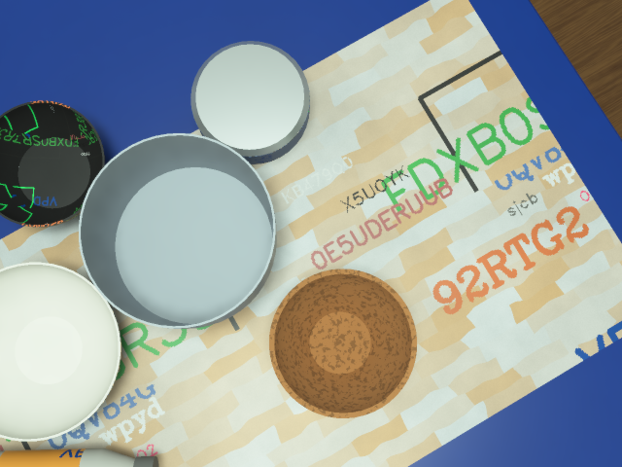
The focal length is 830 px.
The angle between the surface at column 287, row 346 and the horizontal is 61 degrees.
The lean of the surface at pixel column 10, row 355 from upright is 61 degrees.
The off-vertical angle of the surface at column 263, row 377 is 90 degrees.
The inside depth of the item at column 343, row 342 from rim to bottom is 0.044 metres.
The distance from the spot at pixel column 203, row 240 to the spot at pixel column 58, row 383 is 0.145 metres.
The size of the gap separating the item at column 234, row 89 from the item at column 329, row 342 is 0.094 metres.
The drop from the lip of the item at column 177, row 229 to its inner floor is 0.082 metres.
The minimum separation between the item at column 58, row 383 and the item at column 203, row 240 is 0.007 metres.
